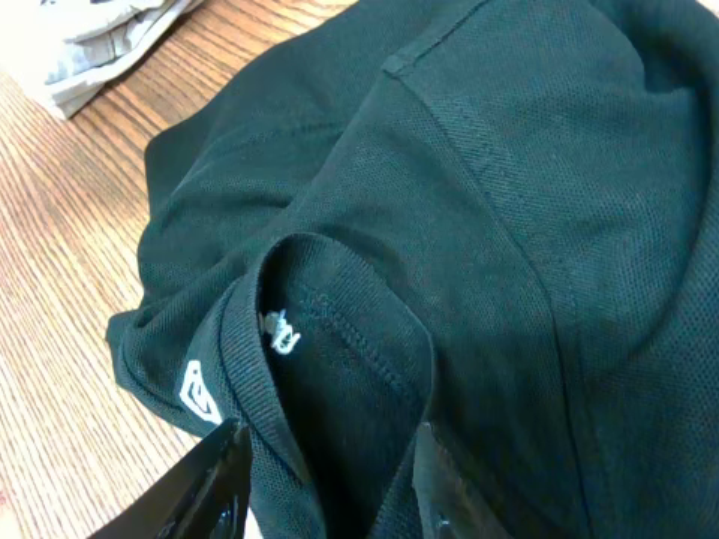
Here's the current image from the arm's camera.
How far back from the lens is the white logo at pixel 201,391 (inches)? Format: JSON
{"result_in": 5.0}
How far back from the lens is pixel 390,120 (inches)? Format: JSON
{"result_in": 5.2}
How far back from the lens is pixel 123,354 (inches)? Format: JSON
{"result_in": 5.5}
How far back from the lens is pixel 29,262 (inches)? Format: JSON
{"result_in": 9.1}
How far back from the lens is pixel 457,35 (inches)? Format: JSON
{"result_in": 5.1}
